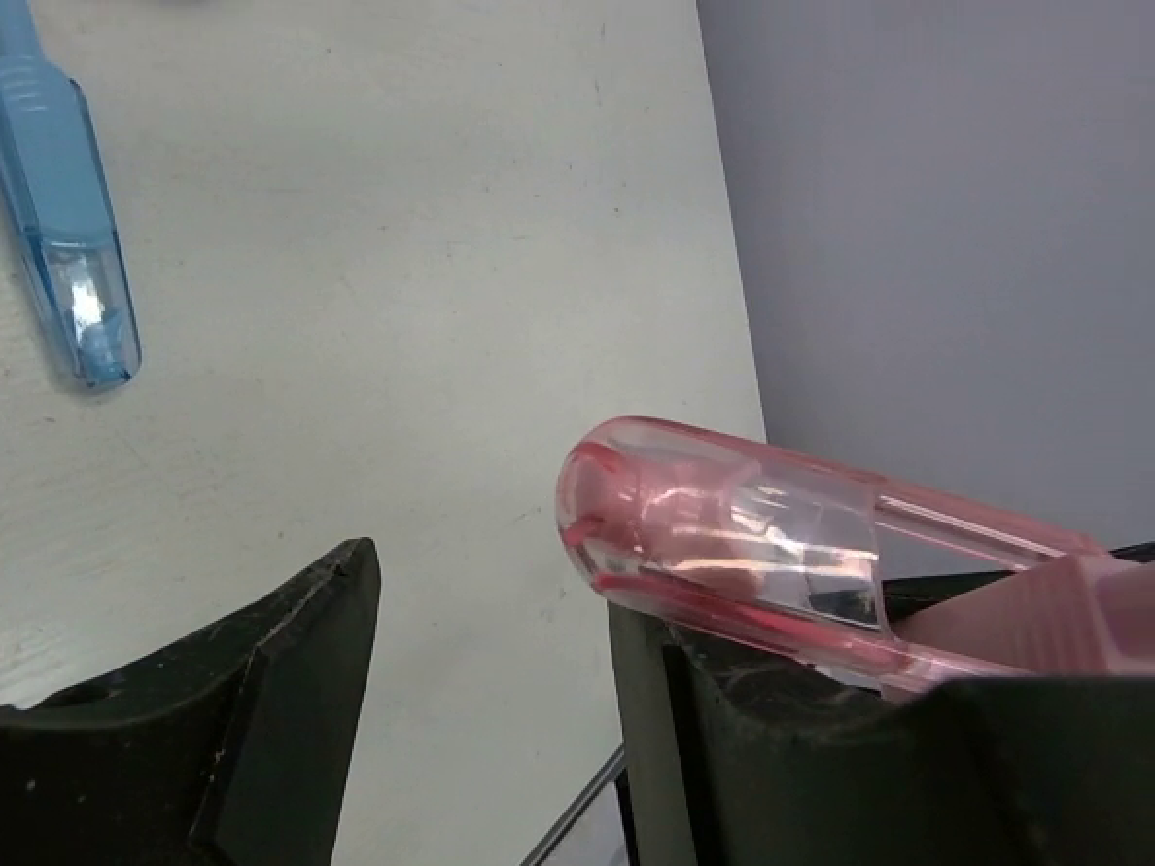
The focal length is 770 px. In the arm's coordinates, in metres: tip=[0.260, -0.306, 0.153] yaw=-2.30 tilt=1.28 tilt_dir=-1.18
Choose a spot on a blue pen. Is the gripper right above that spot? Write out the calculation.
Blue pen: at (30, 108)
Spot straight below the gripper: (490, 560)
Error right in the image ≈ -0.047 m
Error up in the image ≈ 0.117 m
Image right, in the arm's axes = (cos(yaw), sin(yaw)) = (cos(-2.30), sin(-2.30)) = (-0.666, -0.746)
Image up, in the arm's axes = (-sin(yaw), cos(yaw)) = (0.746, -0.666)
Move = error right · image right + error up · image up = -0.047 · (-0.666, -0.746) + 0.117 · (0.746, -0.666) = (0.119, -0.043) m
New position = tip + move = (0.260, -0.306) + (0.119, -0.043) = (0.379, -0.349) m
Length of the move = √(0.119² + (-0.043)²) = 0.127 m
Lined up (within 0.02 m)? 0.127 ≥ 0.02, so no
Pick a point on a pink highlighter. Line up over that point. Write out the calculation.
Pink highlighter: at (730, 536)
Spot straight below the gripper: (490, 560)
Error right in the image ≈ -0.022 m (as if seen from straight overhead; perspective puts the point's pixel right of the landing spot)
Error up in the image ≈ 0.001 m
Image right, in the arm's axes = (cos(yaw), sin(yaw)) = (cos(-2.30), sin(-2.30)) = (-0.666, -0.746)
Image up, in the arm's axes = (-sin(yaw), cos(yaw)) = (0.746, -0.666)
Move = error right · image right + error up · image up = -0.022 · (-0.666, -0.746) + 0.001 · (0.746, -0.666) = (0.015, 0.016) m
New position = tip + move = (0.260, -0.306) + (0.015, 0.016) = (0.275, -0.290) m
Length of the move = √(0.015² + 0.016²) = 0.022 m
Lined up before moving (within 0.02 m)? 0.022 ≥ 0.02, so no
